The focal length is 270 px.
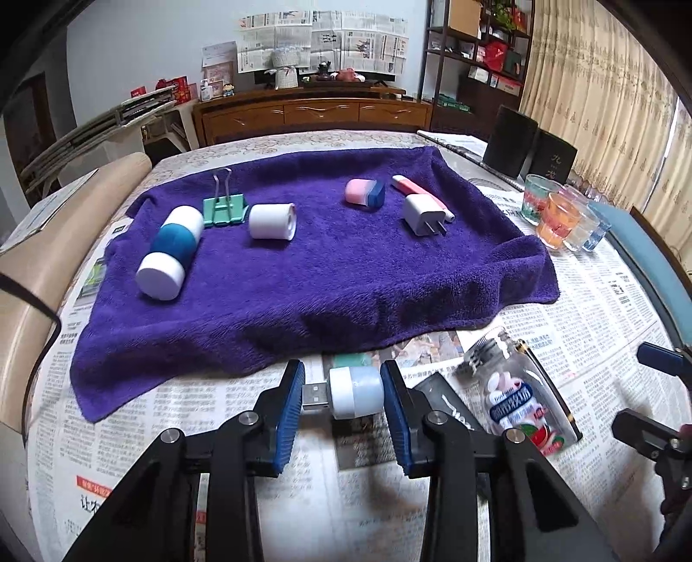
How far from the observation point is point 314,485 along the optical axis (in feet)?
0.334

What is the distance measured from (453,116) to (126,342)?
250.4 cm

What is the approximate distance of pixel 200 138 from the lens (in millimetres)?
1480

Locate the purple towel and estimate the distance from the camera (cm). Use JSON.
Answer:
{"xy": [312, 277], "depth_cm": 17.8}

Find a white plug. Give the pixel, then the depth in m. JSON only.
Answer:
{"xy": [422, 215], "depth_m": 0.195}

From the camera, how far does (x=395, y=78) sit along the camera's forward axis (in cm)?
150.6

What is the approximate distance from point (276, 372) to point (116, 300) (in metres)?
0.124

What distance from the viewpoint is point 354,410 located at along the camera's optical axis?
9.4 cm

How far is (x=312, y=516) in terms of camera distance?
0.301ft

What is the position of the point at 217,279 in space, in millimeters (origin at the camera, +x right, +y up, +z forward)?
(-89, 16, 175)

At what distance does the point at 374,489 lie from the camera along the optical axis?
101 mm

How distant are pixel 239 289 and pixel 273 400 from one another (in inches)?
4.28

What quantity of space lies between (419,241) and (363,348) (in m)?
0.110

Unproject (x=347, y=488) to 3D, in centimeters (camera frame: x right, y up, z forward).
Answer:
(0.2, -8.7, 10.1)

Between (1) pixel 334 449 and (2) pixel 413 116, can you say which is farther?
(2) pixel 413 116

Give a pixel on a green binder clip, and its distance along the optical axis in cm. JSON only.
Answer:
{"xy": [223, 209], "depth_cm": 21.2}

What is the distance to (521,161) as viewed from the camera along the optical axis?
315 mm

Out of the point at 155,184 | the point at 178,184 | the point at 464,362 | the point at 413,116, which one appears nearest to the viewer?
the point at 464,362

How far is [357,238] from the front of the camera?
0.205 meters

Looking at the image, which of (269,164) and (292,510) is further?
(269,164)

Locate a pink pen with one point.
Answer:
(415, 188)

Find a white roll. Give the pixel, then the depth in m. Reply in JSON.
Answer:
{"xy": [273, 221], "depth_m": 0.183}
